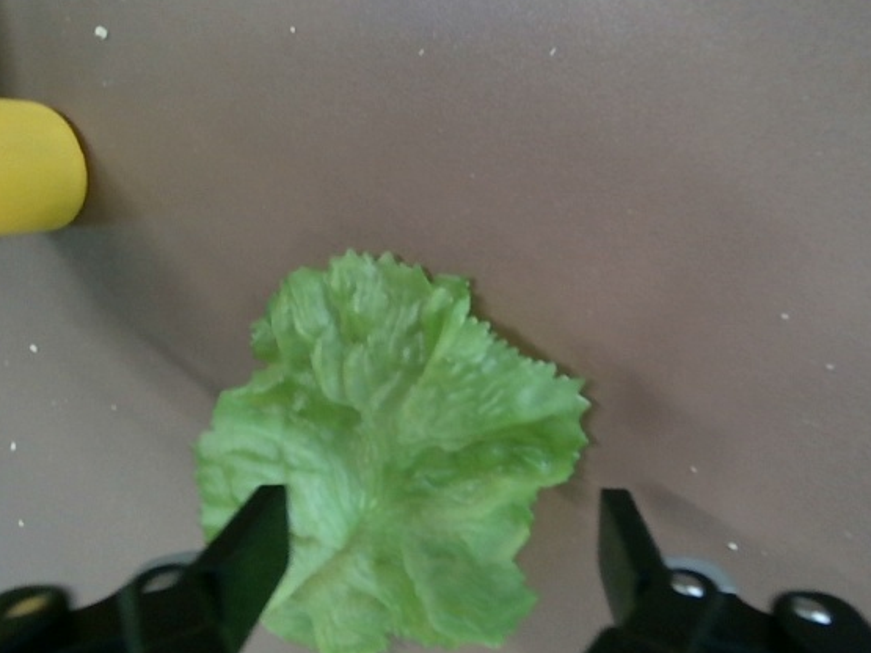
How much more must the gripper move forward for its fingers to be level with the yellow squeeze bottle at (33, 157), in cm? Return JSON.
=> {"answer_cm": 5.6}
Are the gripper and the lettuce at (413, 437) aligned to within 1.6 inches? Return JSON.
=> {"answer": true}
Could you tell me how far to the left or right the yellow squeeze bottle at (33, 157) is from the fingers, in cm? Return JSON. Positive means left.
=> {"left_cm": 14.5}
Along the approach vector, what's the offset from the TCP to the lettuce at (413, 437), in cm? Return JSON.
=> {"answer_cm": 1.4}
